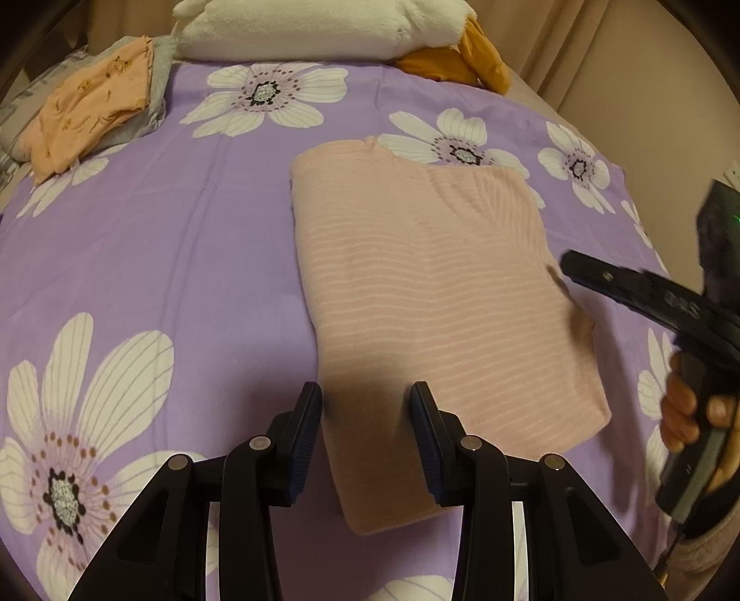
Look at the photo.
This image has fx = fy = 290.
### whether the point at <463, 253> is farther from the viewer than the point at <468, 160>
Answer yes or no.
No

### whether the point at <281, 288> is farther from the viewer than the point at <465, 417>
Answer yes or no.
Yes

### whether the point at <267, 292> is farther from the viewer than the point at <348, 368>
Answer yes or no.
Yes

### In three-dimensional space, how far apart are the point at <463, 253> and the point at <267, 292> (meters)? Roughly is fine. Reply in plain English.
The estimated distance from the point at <267, 292> to the point at <463, 253> is 0.13 m.

### In this photo, does the point at <359, 272> lie less than 0.3 m from the point the shot was taken from? Answer yes or no.
Yes

